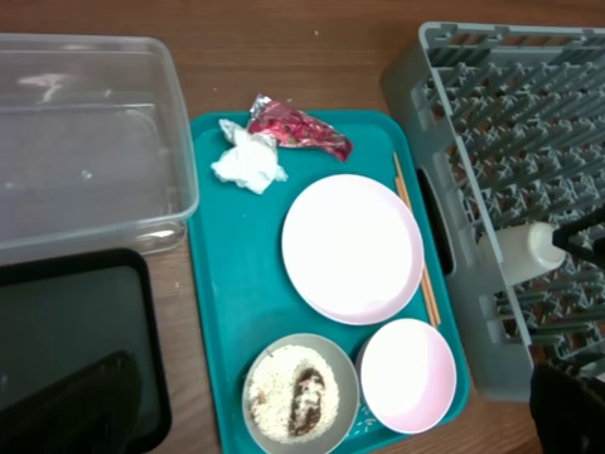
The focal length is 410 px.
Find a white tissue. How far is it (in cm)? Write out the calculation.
Position in the image: (245, 165)
Endpoints: (239, 185), (259, 133)
Size in the image = sqrt((259 - 239)^2 + (185 - 133)^2) = 56 px
True size: about 6.6 cm
Distance = focal length * true size / size in the image = 410 * 6.6 / 56 = 48.3 cm
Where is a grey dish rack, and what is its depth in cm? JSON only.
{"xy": [533, 107], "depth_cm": 66.4}
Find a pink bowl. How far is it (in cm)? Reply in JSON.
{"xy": [407, 372], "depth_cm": 48.0}
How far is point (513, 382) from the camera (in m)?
0.479
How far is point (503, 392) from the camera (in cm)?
50.0
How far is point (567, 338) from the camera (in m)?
0.583
